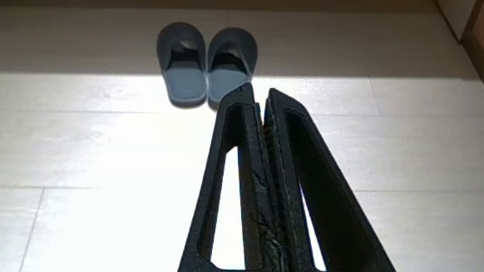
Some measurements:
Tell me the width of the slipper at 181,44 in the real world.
about 94 millimetres
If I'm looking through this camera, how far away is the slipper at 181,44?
about 1183 millimetres
